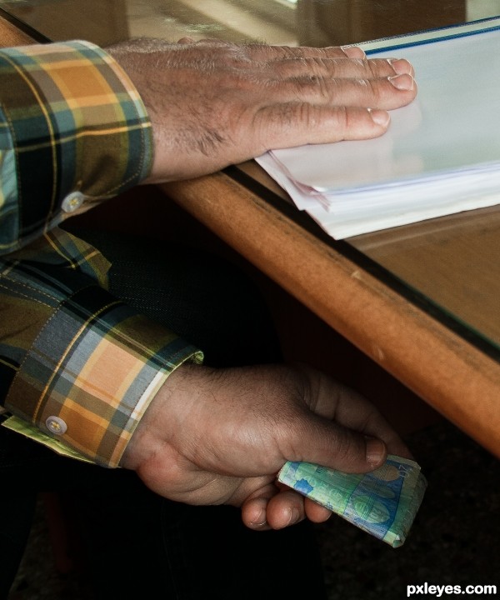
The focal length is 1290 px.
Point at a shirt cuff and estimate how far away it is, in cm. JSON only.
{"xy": [95, 374], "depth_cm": 78.2}
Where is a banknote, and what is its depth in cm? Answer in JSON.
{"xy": [364, 495], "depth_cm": 78.2}
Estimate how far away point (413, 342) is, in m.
0.619
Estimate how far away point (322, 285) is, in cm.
66.4
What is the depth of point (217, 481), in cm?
82.7
